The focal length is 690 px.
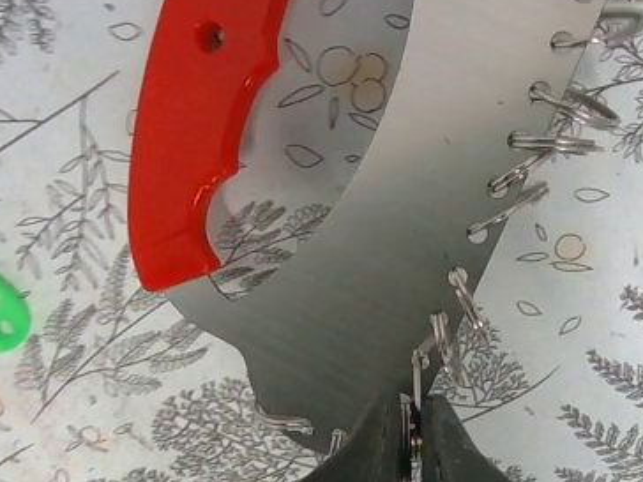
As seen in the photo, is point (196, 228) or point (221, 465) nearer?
point (196, 228)

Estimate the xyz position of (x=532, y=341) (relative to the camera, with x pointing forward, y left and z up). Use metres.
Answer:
(0.178, -0.056, -0.027)

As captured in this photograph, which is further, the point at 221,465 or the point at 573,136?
the point at 221,465

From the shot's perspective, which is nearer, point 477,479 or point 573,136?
point 477,479

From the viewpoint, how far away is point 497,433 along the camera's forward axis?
18.8 centimetres

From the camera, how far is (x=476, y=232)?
14.1 cm

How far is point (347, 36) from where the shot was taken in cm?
16.5

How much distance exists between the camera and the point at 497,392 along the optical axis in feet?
0.604

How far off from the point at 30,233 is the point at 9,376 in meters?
0.045

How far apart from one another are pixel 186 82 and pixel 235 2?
0.020 meters

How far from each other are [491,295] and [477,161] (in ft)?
0.166

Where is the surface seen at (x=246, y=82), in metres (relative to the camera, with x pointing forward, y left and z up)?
(0.159, 0.016, 0.034)

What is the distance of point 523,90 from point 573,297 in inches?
2.53

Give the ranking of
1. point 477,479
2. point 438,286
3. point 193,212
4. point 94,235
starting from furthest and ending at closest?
point 94,235, point 193,212, point 438,286, point 477,479

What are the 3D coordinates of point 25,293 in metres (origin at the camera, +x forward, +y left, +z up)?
(0.198, 0.079, -0.015)

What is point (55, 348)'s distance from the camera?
202 mm

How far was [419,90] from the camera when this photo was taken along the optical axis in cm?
13.8

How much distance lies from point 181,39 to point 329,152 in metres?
0.041

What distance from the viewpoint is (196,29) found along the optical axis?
0.519ft

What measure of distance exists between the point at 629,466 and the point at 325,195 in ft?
0.380

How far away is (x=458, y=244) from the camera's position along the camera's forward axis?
0.467 feet

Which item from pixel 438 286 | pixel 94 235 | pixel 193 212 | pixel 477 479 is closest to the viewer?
pixel 477 479

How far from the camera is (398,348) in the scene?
14.7 centimetres
